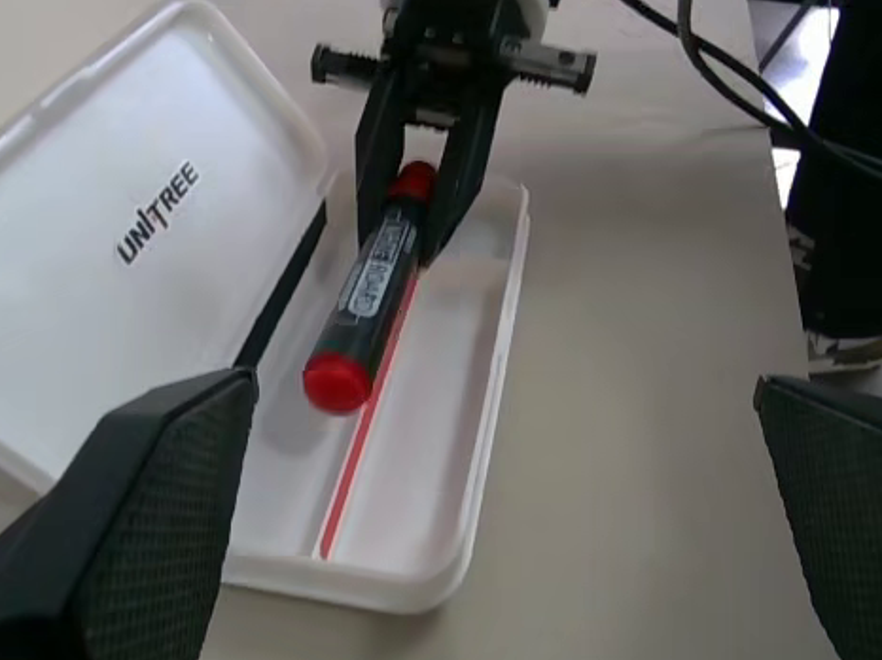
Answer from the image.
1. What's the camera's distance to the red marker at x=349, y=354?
Roughly 21.2 centimeters.
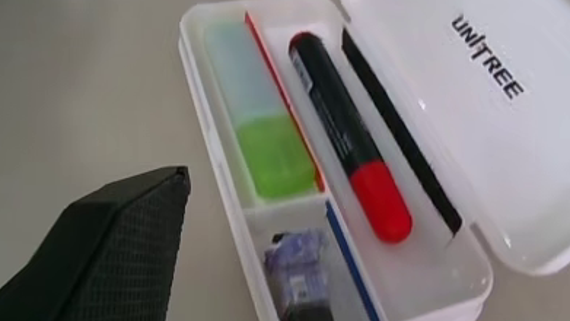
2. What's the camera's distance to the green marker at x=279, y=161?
Roughly 24.9 centimeters.
